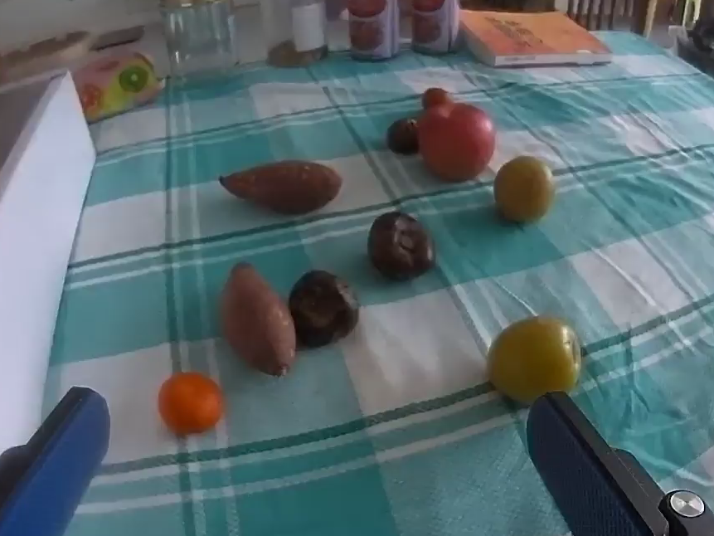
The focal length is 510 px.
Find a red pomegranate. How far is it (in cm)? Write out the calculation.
Pixel: (455, 141)
Edges: (415, 124), (492, 157)
Size in the image = √((492 - 415)² + (157 - 124)²) = 84 px
Real size ≈ 6.8 cm
Distance = focal length · real size / size in the image = 510 · 6.8 / 84 = 41.3 cm
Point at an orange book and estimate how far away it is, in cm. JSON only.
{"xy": [536, 36], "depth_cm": 62.2}
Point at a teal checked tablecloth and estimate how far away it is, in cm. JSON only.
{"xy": [363, 528], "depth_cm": 21.6}
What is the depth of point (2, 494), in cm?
6.6
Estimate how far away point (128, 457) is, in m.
0.249
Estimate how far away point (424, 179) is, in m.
0.419
